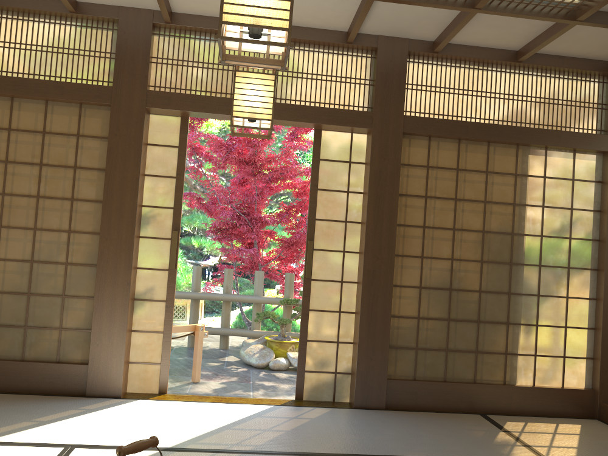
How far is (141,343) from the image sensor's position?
4287 mm

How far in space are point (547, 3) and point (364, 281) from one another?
7.65 ft

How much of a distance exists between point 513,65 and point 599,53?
2.18 feet

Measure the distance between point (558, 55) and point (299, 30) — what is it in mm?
2186

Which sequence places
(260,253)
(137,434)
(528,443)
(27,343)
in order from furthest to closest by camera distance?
(260,253) > (27,343) > (528,443) > (137,434)

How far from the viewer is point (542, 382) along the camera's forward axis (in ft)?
14.8

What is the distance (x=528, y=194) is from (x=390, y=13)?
1901 mm

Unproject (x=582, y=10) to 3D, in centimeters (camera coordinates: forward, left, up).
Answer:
(363, -187, 146)

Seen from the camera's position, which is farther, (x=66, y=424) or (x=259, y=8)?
(x=66, y=424)

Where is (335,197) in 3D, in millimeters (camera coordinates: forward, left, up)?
(4497, -266, 256)

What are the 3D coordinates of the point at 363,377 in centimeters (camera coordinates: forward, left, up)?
(426, -47, -118)

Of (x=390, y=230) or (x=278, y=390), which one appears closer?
(x=390, y=230)

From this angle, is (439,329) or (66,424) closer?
(66,424)

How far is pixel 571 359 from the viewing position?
4.54 m

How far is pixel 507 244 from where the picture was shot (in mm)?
4522

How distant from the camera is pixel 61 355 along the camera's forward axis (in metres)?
4.11

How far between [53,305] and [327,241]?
220 centimetres

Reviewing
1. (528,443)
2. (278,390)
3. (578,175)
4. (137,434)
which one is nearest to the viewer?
(137,434)

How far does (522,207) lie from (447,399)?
5.62 ft

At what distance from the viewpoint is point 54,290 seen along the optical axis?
4126 millimetres

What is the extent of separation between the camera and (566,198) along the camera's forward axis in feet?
15.1

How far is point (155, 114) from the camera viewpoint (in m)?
4.37

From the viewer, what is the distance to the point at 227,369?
18.8ft
